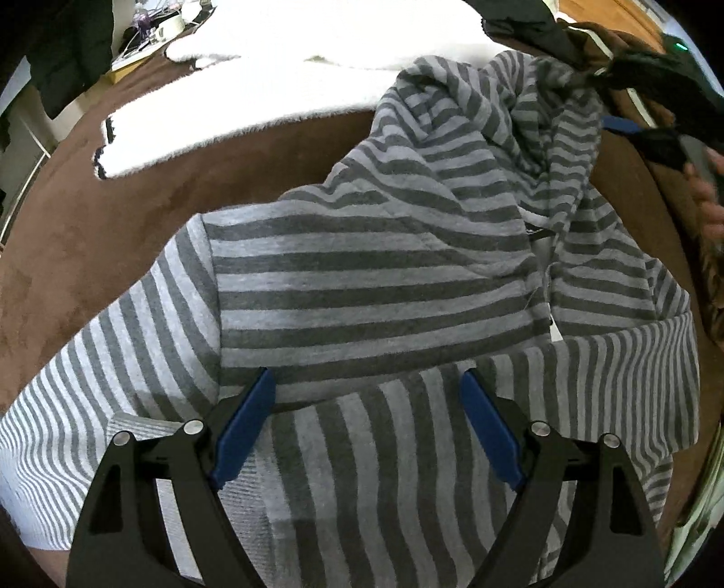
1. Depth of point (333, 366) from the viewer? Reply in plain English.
It's about 11.3 cm away.
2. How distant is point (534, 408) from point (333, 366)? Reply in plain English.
They're about 9.6 cm apart.
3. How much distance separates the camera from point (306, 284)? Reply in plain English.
Its depth is about 11.9 cm.
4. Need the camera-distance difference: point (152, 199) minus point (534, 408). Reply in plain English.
Estimated 4.8 cm.
